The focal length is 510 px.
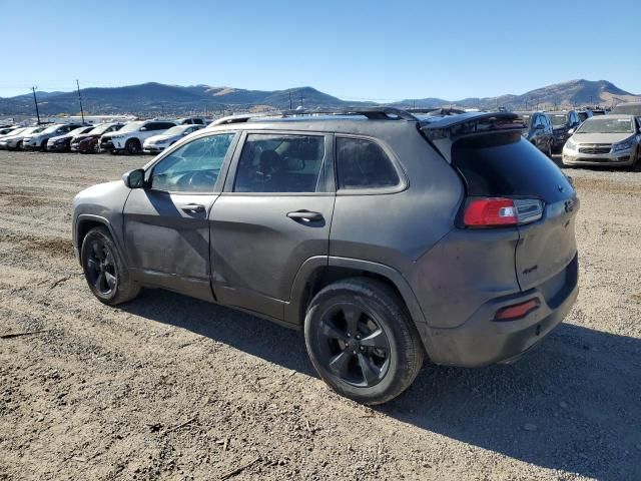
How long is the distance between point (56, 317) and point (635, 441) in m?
4.63

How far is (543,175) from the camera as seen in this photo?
3150 mm

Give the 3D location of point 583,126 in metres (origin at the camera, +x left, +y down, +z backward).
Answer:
(-8.25, -3.57, -15.95)

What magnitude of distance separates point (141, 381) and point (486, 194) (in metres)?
2.62

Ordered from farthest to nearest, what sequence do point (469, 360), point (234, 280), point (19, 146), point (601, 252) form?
1. point (19, 146)
2. point (601, 252)
3. point (234, 280)
4. point (469, 360)

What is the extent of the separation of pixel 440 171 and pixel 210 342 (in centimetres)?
239

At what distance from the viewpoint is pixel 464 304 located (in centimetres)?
277

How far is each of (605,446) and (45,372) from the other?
372 cm

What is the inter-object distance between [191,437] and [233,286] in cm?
115

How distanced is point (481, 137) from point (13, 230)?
8276 millimetres

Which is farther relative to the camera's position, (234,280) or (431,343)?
(234,280)

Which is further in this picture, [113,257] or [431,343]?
[113,257]

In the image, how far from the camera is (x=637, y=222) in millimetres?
8062

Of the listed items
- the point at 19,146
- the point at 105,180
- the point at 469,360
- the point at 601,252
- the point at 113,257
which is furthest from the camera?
the point at 19,146

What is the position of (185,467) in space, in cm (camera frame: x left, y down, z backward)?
(72, 122, -272)

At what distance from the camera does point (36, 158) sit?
25891 millimetres

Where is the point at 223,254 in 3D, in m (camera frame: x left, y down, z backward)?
(0.72, 0.10, -3.76)

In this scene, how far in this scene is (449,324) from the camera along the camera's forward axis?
2.83 metres

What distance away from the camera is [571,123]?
870 inches

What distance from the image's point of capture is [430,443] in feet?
9.50

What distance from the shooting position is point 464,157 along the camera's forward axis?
9.55 ft

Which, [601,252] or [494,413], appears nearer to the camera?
[494,413]

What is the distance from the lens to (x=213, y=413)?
3.19 meters
